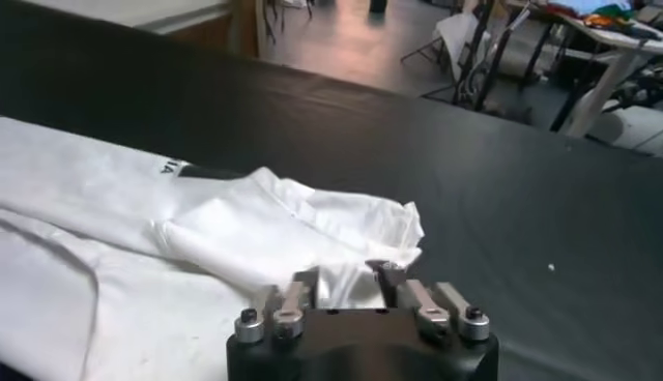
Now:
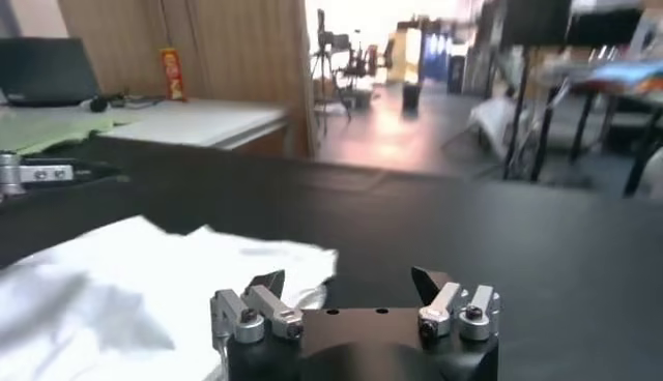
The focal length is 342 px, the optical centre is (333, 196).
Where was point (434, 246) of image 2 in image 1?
[347, 153]
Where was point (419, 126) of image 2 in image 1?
[383, 34]
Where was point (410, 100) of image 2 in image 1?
[377, 4]
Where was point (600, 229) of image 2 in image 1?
[493, 151]
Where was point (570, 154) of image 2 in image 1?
[519, 83]
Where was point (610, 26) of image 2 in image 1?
out of view
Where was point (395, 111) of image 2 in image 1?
[361, 12]
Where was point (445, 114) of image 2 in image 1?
[412, 24]
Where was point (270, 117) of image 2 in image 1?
[213, 1]
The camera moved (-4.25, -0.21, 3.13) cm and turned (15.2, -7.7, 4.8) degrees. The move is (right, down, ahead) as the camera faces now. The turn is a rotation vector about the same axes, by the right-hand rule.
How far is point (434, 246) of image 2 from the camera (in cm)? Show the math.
Same point in image 1: (347, 153)
Lens distortion: small
Corrected for the turn = (347, 153) rotated by (-15.2, 7.7, -4.8) degrees = (394, 241)
Parallax in x = 394 - 434 = -40 px
Pixels from centre = 394 - 333 = 61 px
Depth = (focal length * move right - pixels from centre * move ahead) / parallax = (342 * (-4.25) - 61 * 3.13) / (-40) = (-1453.5 - 190.93) / (-40) = -1644.43 / (-40) = 41.1 cm
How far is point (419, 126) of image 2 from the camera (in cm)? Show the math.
Same point in image 1: (383, 34)
Lens distortion: small
Corrected for the turn = (383, 34) rotated by (-15.2, 7.7, -4.8) degrees = (416, 127)
Parallax in x = 416 - 419 = -3 px, too small to triangulate
Estimated depth ~ 407.4 cm
